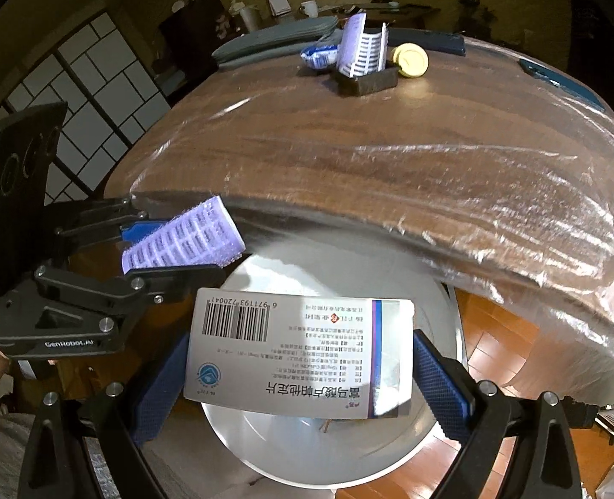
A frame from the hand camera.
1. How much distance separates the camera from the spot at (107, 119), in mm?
That's 1977 millimetres.
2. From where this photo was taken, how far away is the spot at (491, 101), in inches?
6.5 inches, roughly.
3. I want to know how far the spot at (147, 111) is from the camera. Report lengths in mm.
Close to 2334 millimetres.
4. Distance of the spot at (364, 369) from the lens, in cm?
Maybe 9.4 centimetres.
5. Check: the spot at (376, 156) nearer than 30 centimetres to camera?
Yep
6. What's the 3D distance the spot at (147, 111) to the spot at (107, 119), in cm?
They're about 50.7 centimetres apart.
